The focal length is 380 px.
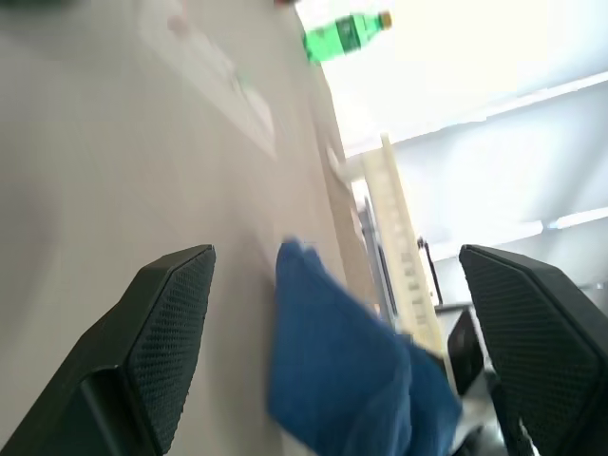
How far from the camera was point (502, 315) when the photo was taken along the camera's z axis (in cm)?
8.1

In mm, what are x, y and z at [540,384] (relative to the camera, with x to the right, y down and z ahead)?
(44, 29, 68)

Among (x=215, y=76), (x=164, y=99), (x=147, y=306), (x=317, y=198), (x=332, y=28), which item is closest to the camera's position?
(x=147, y=306)

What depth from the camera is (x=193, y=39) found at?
0.670 feet

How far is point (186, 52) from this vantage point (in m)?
0.193

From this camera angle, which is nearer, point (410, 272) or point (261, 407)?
point (261, 407)

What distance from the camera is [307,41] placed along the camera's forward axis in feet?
2.116

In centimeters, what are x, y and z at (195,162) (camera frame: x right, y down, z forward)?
(-5.0, -3.1, 17.2)

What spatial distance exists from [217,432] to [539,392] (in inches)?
4.20

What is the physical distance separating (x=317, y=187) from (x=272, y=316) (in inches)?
8.97

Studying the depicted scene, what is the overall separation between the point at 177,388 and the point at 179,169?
10.5cm

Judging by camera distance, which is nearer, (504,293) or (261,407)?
(504,293)

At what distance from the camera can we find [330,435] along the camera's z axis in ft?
0.544

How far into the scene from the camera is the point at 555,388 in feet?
0.211

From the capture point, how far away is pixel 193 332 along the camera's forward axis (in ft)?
0.287

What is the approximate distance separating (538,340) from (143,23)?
0.186 metres

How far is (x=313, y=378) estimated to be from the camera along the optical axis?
17.6 centimetres

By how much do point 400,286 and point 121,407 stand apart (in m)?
0.485

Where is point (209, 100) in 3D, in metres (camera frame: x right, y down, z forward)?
(-0.052, -0.071, 0.205)

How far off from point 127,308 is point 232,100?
0.638 ft

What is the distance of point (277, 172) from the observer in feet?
0.941

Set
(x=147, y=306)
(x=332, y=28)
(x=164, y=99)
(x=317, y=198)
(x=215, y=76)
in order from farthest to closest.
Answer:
(x=332, y=28)
(x=317, y=198)
(x=215, y=76)
(x=164, y=99)
(x=147, y=306)

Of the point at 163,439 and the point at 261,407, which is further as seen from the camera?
the point at 261,407
